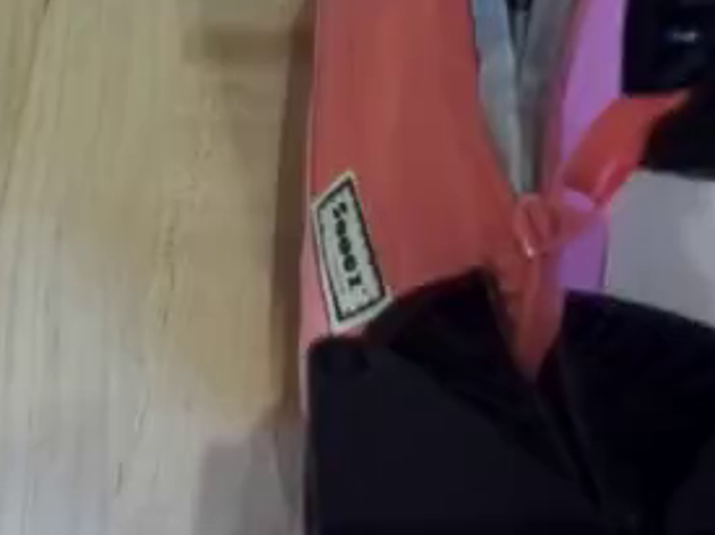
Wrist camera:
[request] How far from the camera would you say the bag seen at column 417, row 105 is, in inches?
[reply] 8.2
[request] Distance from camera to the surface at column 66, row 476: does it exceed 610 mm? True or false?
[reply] false
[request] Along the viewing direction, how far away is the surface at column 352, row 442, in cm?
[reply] 15.2
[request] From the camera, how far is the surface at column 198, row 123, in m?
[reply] 0.296
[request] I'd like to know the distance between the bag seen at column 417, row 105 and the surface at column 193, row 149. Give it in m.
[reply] 0.105
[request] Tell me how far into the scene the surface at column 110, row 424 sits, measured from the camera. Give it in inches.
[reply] 10.0
